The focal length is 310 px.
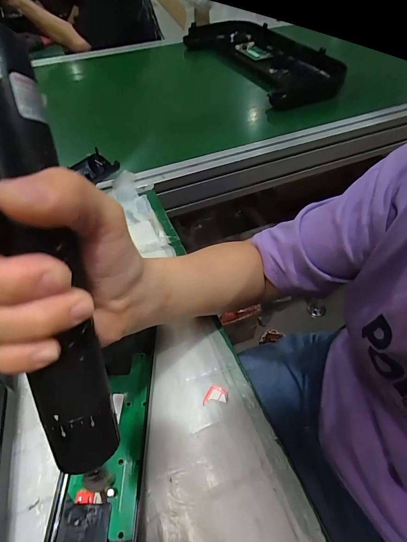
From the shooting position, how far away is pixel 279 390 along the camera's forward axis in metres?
0.439

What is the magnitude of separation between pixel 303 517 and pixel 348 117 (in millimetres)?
633

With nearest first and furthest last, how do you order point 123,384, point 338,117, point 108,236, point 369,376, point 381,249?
1. point 108,236
2. point 381,249
3. point 123,384
4. point 369,376
5. point 338,117

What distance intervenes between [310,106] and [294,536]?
0.692 metres

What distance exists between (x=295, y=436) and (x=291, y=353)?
0.397 ft

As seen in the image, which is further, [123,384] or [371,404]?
[371,404]

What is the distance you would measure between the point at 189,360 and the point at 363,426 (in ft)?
0.690

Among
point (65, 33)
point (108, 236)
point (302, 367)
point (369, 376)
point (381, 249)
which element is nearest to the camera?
point (108, 236)

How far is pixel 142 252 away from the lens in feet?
1.316

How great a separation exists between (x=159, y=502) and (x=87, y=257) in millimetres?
208

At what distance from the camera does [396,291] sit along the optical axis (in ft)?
0.823

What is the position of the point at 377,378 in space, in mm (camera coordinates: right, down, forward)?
(168, 104, 302)

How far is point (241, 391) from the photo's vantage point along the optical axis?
0.968 ft

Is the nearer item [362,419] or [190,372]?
[190,372]

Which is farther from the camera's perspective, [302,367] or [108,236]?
[302,367]

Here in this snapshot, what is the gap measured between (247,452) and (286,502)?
0.043 m

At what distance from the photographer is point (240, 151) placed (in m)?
0.541

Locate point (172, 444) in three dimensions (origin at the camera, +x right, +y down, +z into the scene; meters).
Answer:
(-0.026, 0.147, 0.264)

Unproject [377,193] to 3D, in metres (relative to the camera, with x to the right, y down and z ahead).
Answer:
(0.143, -0.063, 0.256)

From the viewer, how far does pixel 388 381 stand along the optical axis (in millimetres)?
280

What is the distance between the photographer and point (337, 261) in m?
0.299

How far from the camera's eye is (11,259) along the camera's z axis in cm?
11.9

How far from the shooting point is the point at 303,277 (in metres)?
0.330
